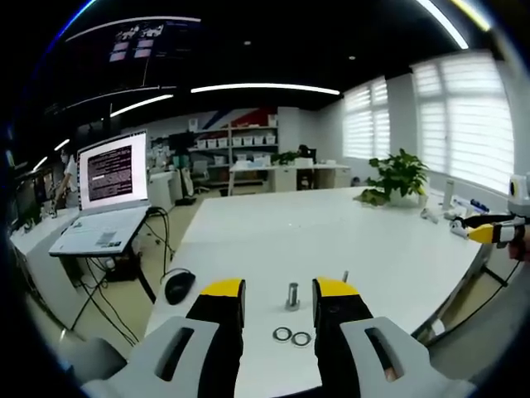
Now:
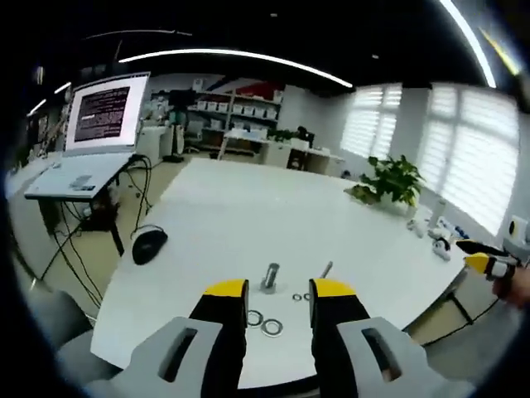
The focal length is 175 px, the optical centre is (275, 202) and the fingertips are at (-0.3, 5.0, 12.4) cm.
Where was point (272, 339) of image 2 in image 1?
[300, 349]
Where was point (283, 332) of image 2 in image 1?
[311, 341]
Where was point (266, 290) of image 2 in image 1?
[291, 308]
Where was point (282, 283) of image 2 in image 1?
[306, 301]
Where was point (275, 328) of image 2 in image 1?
[304, 340]
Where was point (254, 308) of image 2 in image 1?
[282, 325]
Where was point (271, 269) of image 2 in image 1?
[291, 289]
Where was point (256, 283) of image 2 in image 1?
[282, 304]
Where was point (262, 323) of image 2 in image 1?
[291, 337]
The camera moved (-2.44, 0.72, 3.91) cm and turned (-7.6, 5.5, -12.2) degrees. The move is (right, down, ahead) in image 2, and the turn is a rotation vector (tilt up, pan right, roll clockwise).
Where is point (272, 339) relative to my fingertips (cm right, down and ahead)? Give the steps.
In image 1: (300, 349)
Lens distortion: too large to triangulate
Depth ≈ 22.0 cm
Right of the camera ≈ -0.6 cm
Down from the camera ≈ 22.2 cm
Offset = (right, down, depth) − fingertips = (-0.6, 22.2, 22.0) − (-0.3, 5.0, 12.4) = (-0.3, 17.2, 9.6) cm
Between the fingers? no
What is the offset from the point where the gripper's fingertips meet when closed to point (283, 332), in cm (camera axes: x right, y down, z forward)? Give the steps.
In image 1: (311, 341)
Lens distortion: too large to triangulate
Depth ≈ 23.7 cm
Right of the camera ≈ 1.3 cm
Down from the camera ≈ 22.0 cm
Offset = (right, down, depth) − fingertips = (1.3, 22.0, 23.7) − (-0.3, 5.0, 12.4) = (1.6, 17.0, 11.3) cm
Between the fingers? no
